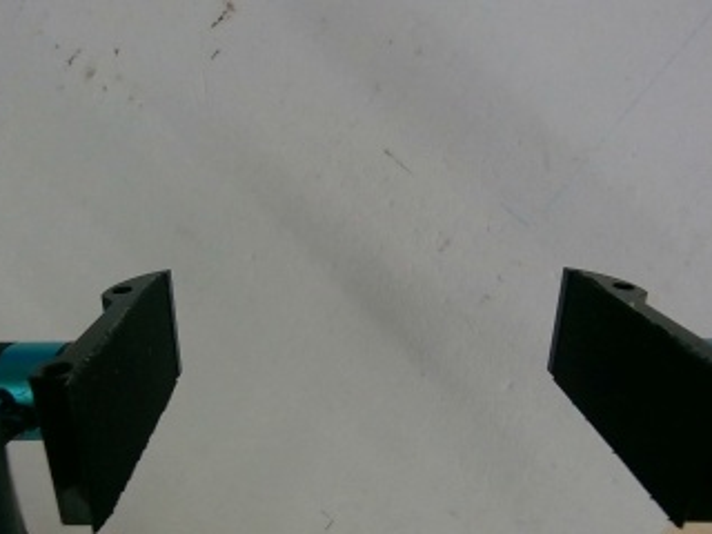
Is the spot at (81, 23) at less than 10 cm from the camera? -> Nope
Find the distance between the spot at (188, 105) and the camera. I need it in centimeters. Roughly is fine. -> 20 cm
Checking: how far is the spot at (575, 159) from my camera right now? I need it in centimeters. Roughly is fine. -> 20 cm
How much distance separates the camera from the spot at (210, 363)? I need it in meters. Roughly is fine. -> 0.21 m
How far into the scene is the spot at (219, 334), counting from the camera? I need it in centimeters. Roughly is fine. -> 21 cm
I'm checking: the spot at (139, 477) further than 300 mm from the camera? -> Nope
